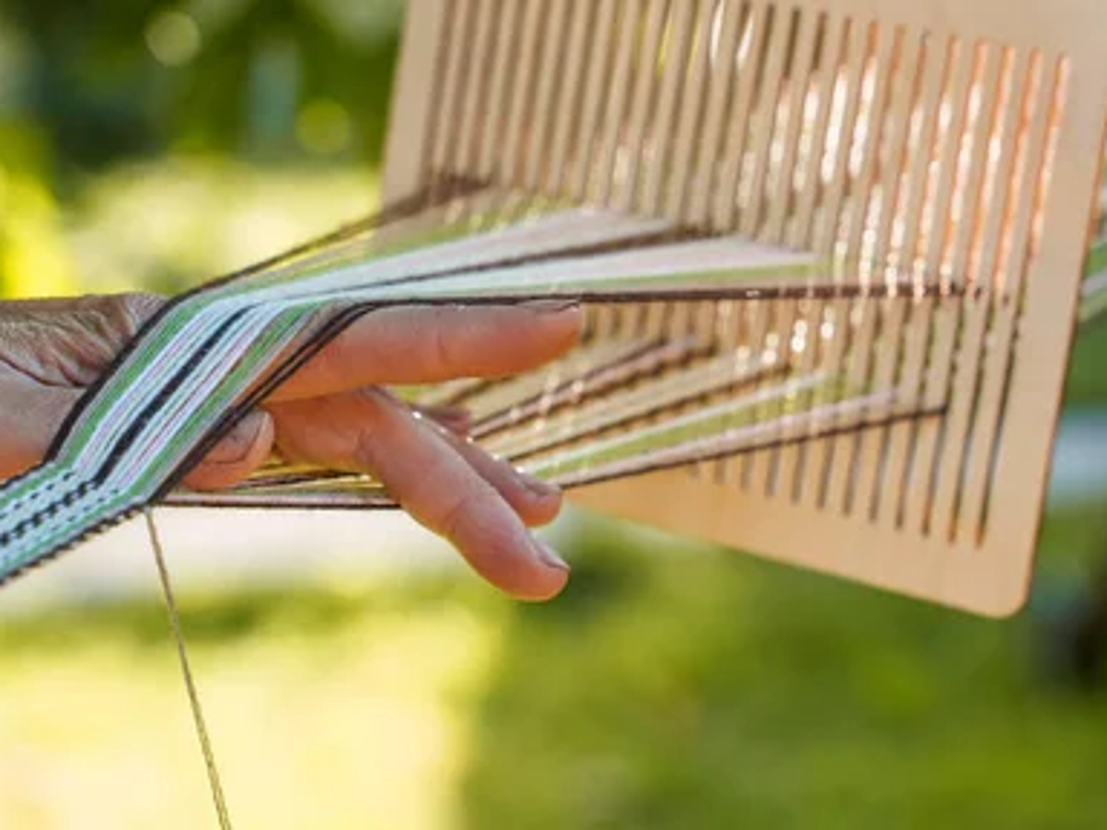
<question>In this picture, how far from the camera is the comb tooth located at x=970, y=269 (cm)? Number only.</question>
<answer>82.8</answer>
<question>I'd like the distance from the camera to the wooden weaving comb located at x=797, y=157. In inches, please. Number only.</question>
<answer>33.6</answer>
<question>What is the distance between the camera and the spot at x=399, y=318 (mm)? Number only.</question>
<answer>739</answer>
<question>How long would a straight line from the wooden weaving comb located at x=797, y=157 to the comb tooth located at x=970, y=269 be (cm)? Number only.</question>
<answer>5.3</answer>
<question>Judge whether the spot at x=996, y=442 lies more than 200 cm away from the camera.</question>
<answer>no</answer>
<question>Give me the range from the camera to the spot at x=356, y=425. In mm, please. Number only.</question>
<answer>745</answer>
